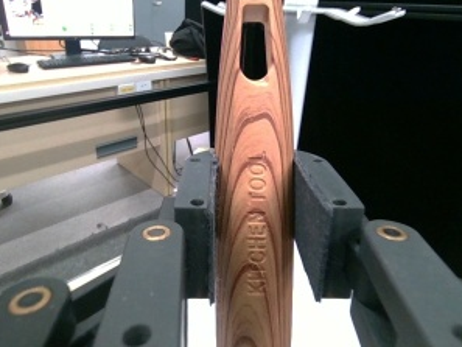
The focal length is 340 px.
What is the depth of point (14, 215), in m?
1.73
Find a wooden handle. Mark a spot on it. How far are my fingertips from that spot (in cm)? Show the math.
Where the fingertips would meet: pixel (246, 182), depth ≈ 11.4 cm
Wooden handle: pixel (254, 207), depth ≈ 9.6 cm
Forward = object depth − fingertip depth = 9.6 − 11.4 = -1.8 cm
Right of the fingertips ≈ 0.1 cm
Down from the fingertips ≈ 0.6 cm
Straight-line distance = √(forward² + right² + down²) = √((-1.8)² + 0.1² + 0.6²) = 1.9 cm
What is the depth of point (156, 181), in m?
1.95
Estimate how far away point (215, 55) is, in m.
1.45
